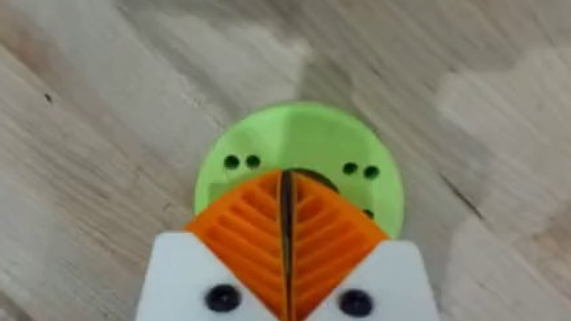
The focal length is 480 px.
Operator: Tell me how far into the scene point (107,179) sits, measured from the camera. Measure in centimetres. Use a full sentence.
Robot: From the lens, point (107,179) is about 22.4cm away.
Operator: Depth reading at point (355,46) (centimetres)? Use a full sentence.
Robot: Looking through the camera, point (355,46) is about 20.9cm away.
Operator: what is distance of point (171,44) to the camera
Measure in centimetres. Use a full sentence.
Robot: Seen from the camera, point (171,44) lies at a depth of 21.1cm.
Operator: What is the depth value of point (366,149) (centimetres)? Use a full sentence.
Robot: The camera sees point (366,149) at a depth of 21.5cm.
